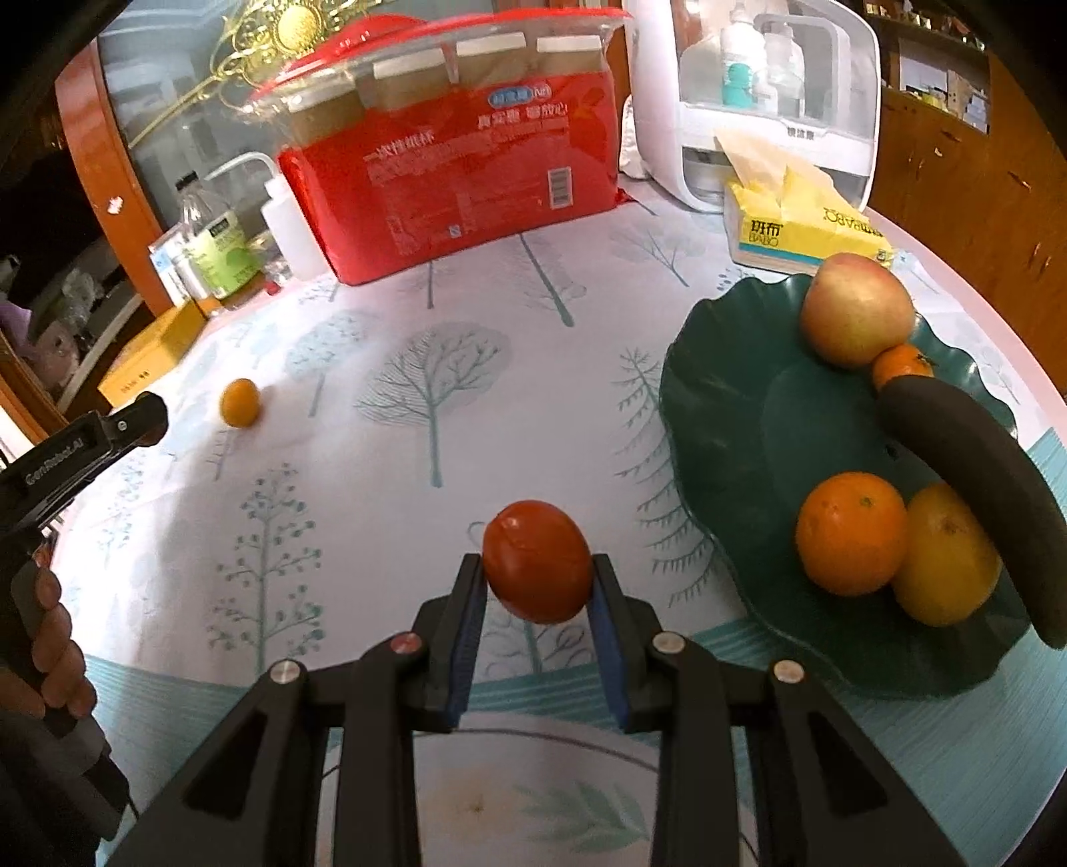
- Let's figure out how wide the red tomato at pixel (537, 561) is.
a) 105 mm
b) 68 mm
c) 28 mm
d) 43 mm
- c
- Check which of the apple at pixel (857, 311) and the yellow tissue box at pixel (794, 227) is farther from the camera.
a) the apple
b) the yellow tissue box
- b
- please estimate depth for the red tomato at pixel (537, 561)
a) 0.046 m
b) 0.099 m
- b
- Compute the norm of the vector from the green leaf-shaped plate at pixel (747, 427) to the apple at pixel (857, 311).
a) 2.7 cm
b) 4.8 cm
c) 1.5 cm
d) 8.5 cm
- d
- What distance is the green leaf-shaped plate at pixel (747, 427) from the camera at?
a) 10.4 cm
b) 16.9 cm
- b
